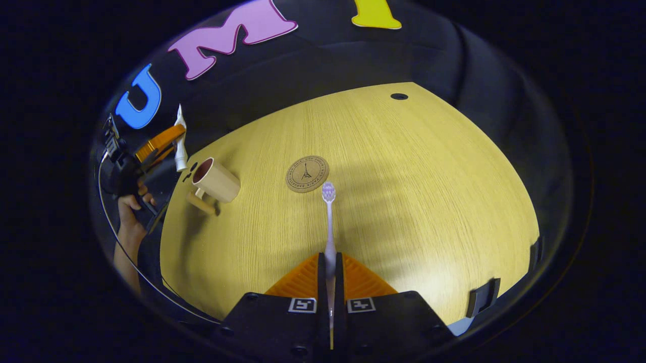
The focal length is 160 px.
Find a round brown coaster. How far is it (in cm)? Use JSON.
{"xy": [308, 172], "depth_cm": 32.7}
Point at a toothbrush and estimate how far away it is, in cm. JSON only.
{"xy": [328, 190], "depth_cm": 17.8}
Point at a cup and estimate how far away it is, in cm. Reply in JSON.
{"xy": [216, 183], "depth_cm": 29.5}
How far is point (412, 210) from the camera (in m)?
0.222
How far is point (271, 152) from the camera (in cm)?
40.7
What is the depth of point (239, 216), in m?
0.313
